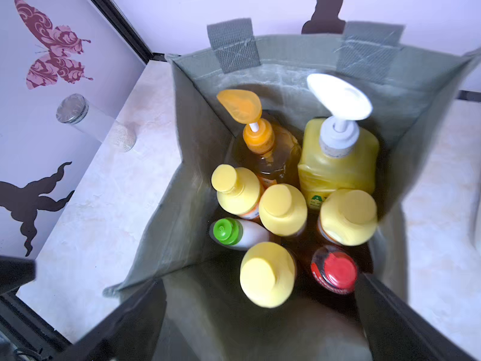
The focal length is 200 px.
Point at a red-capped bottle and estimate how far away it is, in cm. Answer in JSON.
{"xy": [334, 272], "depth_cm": 19.1}
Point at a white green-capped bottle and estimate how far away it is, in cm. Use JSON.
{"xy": [229, 233], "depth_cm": 22.6}
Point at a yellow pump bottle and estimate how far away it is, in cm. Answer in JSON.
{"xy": [338, 162], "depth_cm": 20.3}
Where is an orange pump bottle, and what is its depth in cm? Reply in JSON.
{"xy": [257, 141], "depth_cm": 23.0}
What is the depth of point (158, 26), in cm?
57.9
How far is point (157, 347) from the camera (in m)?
0.149
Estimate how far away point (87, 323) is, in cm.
43.3
